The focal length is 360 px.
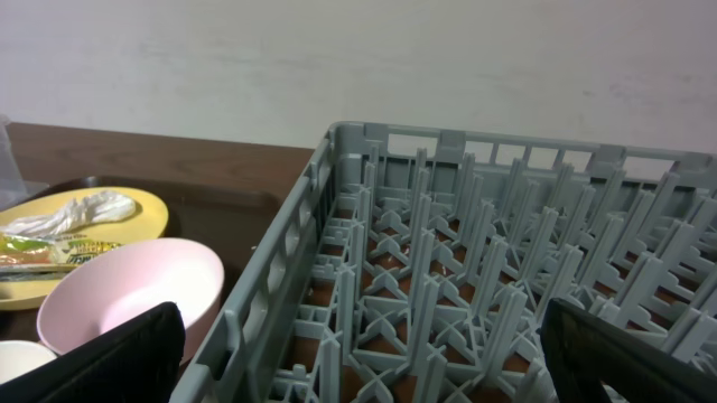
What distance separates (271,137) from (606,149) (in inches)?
19.06

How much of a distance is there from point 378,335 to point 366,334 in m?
0.01

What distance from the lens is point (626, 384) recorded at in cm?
6.7

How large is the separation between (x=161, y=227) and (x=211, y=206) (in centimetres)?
7.8

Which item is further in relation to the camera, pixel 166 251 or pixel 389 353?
pixel 166 251

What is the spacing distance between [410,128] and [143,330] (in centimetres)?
40.5

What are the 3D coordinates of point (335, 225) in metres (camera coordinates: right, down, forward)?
(-0.022, 0.029, 0.411)

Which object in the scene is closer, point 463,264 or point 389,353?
point 389,353

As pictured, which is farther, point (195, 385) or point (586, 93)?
point (586, 93)

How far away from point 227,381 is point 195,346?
84 mm

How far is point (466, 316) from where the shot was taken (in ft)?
0.98

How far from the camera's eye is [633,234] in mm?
382

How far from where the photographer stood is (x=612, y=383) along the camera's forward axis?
2.78 inches

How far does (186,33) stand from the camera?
552 mm

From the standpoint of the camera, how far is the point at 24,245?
343 mm

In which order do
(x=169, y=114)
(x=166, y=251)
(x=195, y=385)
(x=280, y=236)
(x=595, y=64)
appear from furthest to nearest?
(x=169, y=114), (x=595, y=64), (x=166, y=251), (x=280, y=236), (x=195, y=385)

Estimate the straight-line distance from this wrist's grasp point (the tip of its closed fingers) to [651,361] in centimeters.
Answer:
6.1

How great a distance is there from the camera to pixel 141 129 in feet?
2.10

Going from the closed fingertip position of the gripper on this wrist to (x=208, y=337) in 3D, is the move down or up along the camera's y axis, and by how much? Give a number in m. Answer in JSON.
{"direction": "down", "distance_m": 0.031}

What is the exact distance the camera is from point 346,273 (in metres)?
0.23

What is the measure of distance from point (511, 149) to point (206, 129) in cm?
49.4

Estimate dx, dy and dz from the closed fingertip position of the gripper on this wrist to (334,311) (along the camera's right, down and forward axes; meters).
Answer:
(-0.017, 0.058, 0.207)

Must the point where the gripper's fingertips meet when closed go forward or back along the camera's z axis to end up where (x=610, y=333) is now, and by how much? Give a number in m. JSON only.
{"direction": "back", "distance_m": 0.022}

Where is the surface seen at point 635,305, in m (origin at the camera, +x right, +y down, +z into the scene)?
(0.215, 0.081, 0.275)

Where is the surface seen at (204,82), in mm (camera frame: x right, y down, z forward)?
(-244, -191, 587)

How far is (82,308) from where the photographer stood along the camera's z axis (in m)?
0.27

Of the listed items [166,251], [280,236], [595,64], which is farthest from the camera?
[595,64]
